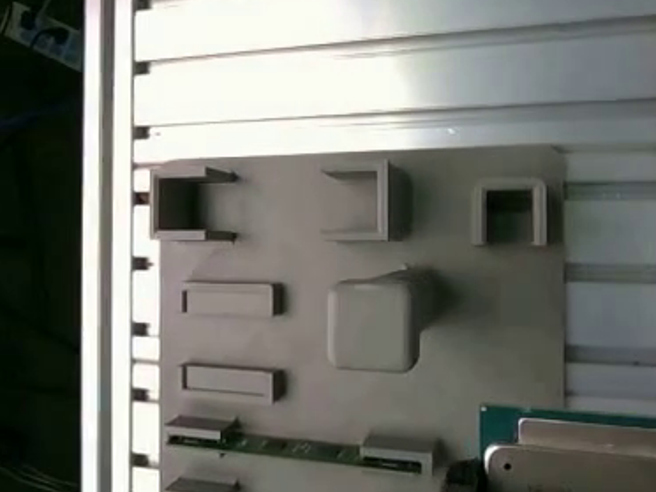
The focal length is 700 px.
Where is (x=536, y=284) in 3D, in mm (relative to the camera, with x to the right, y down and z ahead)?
(86, 16, 303)

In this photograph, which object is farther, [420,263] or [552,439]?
[420,263]

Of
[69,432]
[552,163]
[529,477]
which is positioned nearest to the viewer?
[529,477]

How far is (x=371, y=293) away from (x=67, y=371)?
49.78 inches

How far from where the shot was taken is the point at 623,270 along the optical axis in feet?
0.991

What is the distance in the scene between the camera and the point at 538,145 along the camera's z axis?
0.304 metres

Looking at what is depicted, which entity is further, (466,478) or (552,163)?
(552,163)

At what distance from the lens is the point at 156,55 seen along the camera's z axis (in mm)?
359

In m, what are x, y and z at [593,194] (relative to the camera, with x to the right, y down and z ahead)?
(0.110, -0.022, 0.305)

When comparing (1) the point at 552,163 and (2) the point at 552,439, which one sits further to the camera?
(1) the point at 552,163

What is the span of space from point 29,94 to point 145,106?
112.7 centimetres

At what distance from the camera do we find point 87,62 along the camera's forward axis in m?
0.355

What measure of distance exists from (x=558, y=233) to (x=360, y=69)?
0.112m

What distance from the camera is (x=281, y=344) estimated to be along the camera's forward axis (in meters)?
0.328

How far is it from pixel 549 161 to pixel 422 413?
119 mm

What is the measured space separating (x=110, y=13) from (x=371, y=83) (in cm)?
15.2

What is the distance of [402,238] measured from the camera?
0.312 meters

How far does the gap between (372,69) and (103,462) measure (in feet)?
0.783

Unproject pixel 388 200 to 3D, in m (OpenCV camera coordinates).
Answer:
(0.024, -0.019, 0.290)

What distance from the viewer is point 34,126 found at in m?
1.343

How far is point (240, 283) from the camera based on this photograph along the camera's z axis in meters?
0.332

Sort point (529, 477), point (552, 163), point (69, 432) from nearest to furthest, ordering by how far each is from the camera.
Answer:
point (529, 477)
point (552, 163)
point (69, 432)

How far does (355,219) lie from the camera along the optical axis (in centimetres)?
31.7
